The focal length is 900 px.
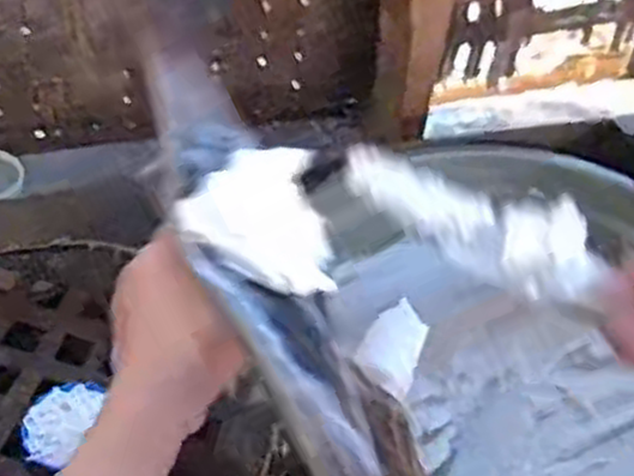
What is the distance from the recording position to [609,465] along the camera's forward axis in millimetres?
760

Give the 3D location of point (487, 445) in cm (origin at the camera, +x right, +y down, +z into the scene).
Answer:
(14.6, 18.2, 78.8)

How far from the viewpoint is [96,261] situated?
66.4 centimetres

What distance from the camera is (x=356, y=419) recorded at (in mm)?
324

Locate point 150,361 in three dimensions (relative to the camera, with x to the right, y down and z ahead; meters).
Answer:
(-0.072, 0.053, 0.378)

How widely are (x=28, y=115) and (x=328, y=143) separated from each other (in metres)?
0.321

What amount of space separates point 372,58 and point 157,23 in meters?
0.222

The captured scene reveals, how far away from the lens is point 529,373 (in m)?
0.805

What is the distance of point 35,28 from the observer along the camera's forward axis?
0.852 meters

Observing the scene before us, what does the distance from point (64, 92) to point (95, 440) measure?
616 mm

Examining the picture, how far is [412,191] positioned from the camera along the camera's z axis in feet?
1.277

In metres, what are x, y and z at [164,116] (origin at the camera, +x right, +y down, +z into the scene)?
(-0.070, -0.054, 0.412)

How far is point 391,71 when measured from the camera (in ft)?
3.145

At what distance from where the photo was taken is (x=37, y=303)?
63.7 centimetres

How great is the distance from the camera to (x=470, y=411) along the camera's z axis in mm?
807
